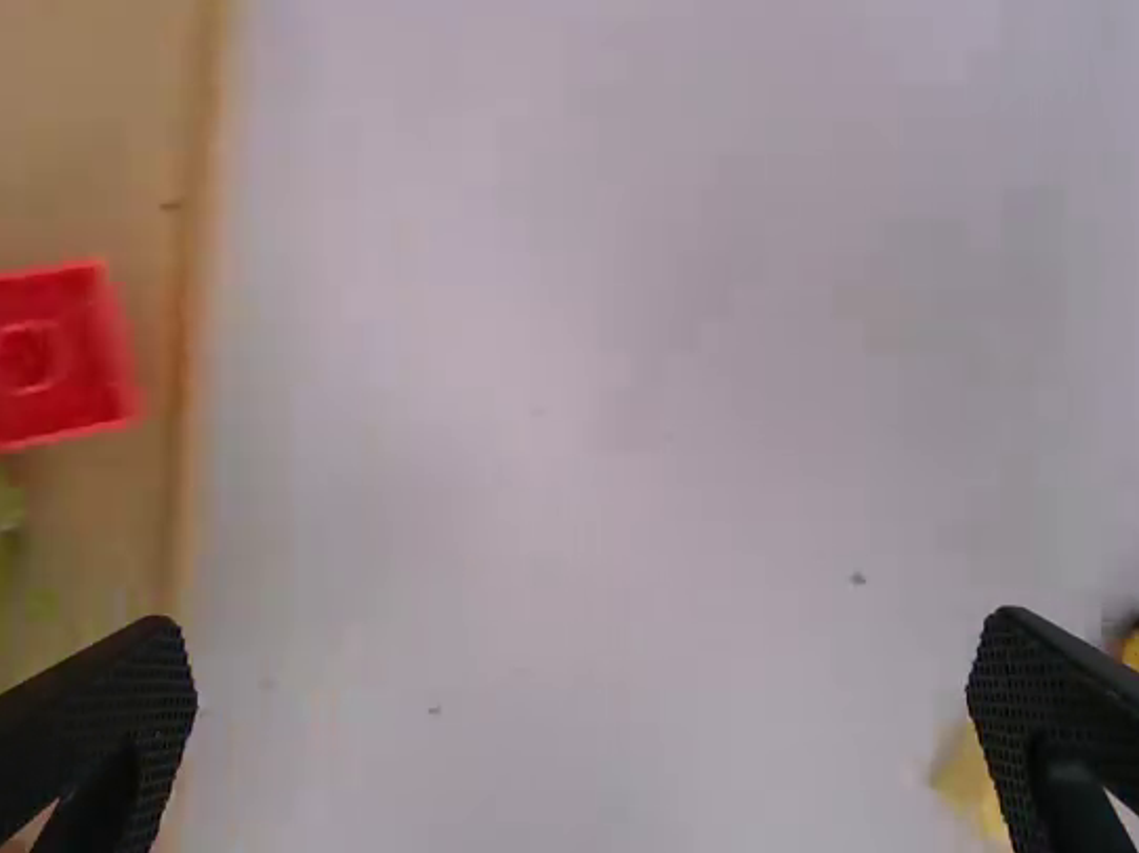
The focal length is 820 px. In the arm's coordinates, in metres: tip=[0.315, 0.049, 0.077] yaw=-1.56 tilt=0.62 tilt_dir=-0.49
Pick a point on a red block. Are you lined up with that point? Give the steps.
Red block: at (24, 358)
Spot straight below the gripper: (434, 536)
Error right in the image ≈ -0.081 m
Error up in the image ≈ 0.040 m
Image right, in the arm's axes = (cos(yaw), sin(yaw)) = (cos(-1.56), sin(-1.56)) = (0.011, -1.000)
Image up, in the arm's axes = (-sin(yaw), cos(yaw)) = (1.000, 0.011)
Move = error right * image right + error up * image up = -0.081 * (0.011, -1.000) + 0.040 * (1.000, 0.011) = (0.039, 0.081) m
Goal = tip + move = (0.315, 0.049) + (0.039, 0.081) = (0.354, 0.130) m
Distance to move = sqrt(0.039^2 + 0.081^2) = 0.090 m
Lined up (within 0.02 m)? 0.090 >= 0.02, so no
